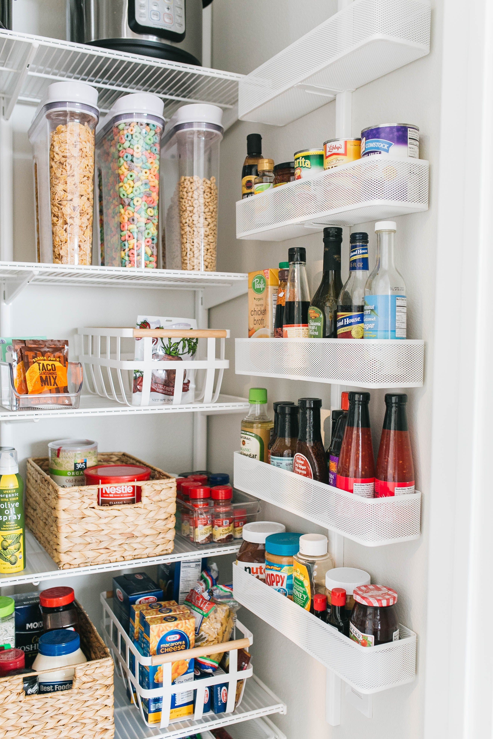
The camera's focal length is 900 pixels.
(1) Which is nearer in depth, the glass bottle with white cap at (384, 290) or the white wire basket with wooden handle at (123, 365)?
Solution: The glass bottle with white cap.
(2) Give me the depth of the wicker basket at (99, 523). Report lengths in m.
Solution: 1.54 meters.
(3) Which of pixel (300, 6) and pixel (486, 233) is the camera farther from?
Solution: Pixel (300, 6).
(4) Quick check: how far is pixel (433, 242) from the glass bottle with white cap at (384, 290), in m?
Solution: 0.10 meters.
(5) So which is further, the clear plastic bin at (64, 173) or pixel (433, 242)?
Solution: The clear plastic bin at (64, 173).
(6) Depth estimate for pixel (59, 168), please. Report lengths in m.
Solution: 1.50 meters.
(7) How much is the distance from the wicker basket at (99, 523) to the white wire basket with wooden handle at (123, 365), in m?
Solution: 0.27 meters.
